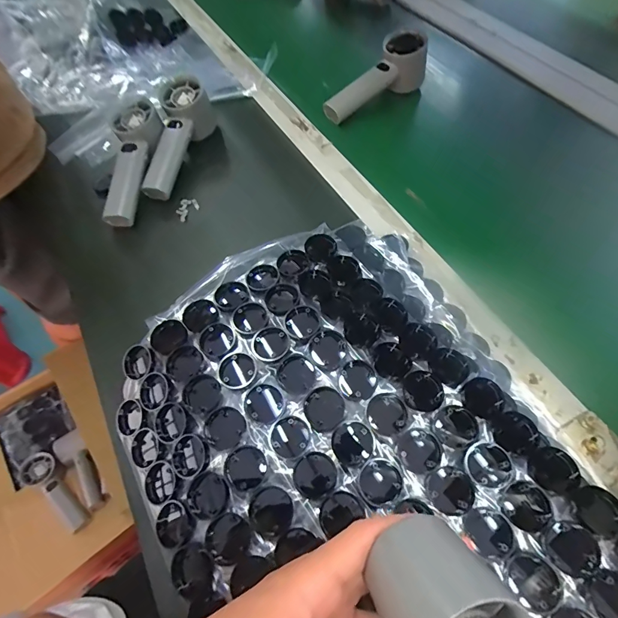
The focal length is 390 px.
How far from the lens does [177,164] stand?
478 mm

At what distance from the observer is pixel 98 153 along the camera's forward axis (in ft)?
1.758

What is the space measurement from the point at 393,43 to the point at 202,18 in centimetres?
44.8

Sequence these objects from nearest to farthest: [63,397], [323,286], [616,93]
[323,286] → [616,93] → [63,397]

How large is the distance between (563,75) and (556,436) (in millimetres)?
532

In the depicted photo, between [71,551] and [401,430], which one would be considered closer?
[401,430]

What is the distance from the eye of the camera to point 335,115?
50.8cm

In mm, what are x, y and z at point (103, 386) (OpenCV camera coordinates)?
(-197, 74, 372)

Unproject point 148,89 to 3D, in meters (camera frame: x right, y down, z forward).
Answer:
(-0.273, -0.375, 0.663)

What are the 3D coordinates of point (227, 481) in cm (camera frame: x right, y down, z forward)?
(-5.7, 12.0, 27.2)

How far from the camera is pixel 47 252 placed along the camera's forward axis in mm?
600

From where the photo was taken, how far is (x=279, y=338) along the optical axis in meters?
0.314

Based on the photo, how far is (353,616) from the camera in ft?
0.680

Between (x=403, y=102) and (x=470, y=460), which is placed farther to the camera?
(x=403, y=102)

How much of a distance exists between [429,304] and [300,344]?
12.1 centimetres

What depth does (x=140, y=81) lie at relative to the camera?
631mm

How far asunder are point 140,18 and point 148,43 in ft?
0.344

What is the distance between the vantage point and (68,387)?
2.781 ft

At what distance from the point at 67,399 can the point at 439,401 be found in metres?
0.857

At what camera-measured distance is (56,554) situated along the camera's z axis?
2.155 ft

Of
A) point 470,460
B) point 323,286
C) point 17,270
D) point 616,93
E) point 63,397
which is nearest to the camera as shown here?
point 470,460

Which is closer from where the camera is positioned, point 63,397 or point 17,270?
point 17,270

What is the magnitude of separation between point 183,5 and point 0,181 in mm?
518
